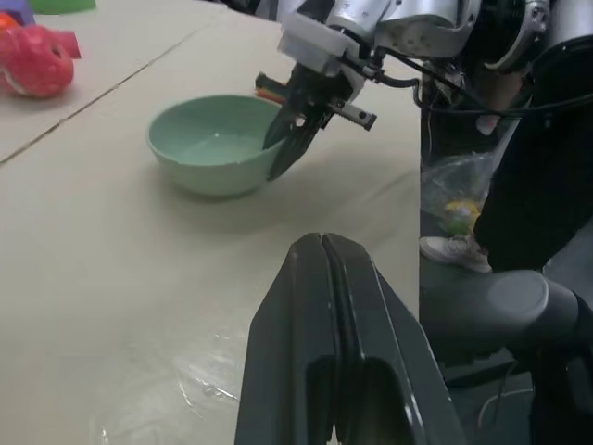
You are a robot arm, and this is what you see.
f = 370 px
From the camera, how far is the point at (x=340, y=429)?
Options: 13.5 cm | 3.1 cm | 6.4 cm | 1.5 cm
6.4 cm

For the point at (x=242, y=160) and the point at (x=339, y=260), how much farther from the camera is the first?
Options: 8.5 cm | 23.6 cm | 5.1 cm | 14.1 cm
23.6 cm

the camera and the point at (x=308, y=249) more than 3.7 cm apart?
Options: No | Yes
Yes

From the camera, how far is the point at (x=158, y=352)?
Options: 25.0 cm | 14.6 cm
25.0 cm

